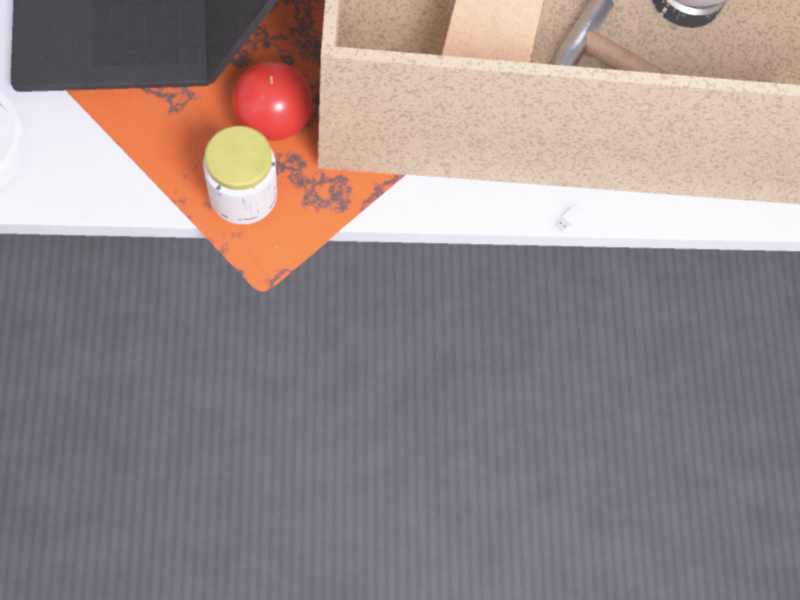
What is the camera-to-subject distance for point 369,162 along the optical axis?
1135 mm

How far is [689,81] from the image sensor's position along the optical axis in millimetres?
970

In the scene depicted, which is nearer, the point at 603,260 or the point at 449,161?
the point at 449,161

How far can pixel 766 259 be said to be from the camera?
1.873 m

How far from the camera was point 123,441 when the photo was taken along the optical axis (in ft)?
5.504

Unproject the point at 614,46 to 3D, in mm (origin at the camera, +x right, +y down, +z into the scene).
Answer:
(238, -281, 1201)

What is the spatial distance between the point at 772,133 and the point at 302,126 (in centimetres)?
46.8

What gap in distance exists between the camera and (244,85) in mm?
1103

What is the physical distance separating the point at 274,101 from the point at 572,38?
34.7cm

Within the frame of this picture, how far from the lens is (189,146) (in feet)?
3.771

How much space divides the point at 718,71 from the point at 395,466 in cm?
79.1

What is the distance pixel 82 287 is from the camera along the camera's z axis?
5.753 feet

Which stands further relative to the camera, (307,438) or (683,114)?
(307,438)

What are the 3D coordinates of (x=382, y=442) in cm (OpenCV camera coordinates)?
(-2.8, 22.5, 171.1)

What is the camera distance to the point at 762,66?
123.9 cm

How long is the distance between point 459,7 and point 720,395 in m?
0.928

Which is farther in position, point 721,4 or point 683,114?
point 721,4
